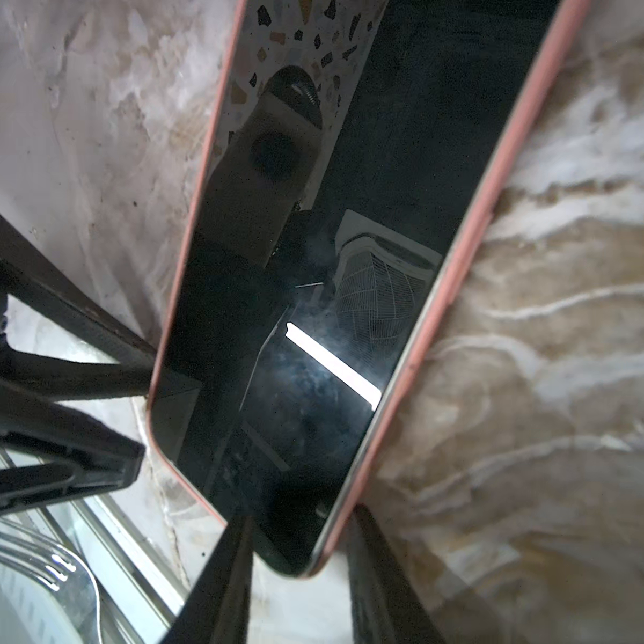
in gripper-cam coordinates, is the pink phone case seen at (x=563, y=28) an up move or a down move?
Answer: up
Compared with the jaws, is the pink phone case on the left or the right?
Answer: right
